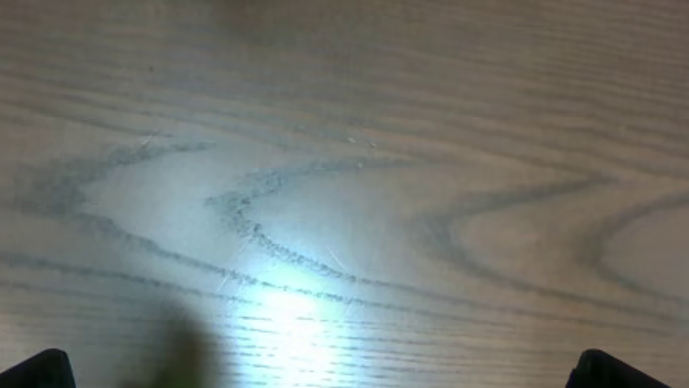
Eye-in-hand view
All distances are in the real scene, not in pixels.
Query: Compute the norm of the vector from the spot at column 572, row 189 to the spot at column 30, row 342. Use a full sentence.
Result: The actual distance between the spot at column 572, row 189 and the spot at column 30, row 342 is close to 319 mm.
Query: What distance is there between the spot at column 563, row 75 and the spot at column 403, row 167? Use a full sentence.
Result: Going straight from the spot at column 563, row 75 to the spot at column 403, row 167 covers 99 mm.
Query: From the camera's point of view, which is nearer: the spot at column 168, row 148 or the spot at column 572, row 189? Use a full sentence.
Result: Of the spot at column 168, row 148 and the spot at column 572, row 189, the lower depth value goes to the spot at column 168, row 148.
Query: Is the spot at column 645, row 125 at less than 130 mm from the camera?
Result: No.
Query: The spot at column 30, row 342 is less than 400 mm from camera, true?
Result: Yes.
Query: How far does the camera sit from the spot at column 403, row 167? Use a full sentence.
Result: The range from the camera to the spot at column 403, row 167 is 281 mm.
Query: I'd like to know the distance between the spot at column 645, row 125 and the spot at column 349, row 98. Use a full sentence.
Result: Going straight from the spot at column 645, row 125 to the spot at column 349, row 98 covers 171 mm.
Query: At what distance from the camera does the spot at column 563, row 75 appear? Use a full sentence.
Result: The camera is separated from the spot at column 563, row 75 by 282 mm.
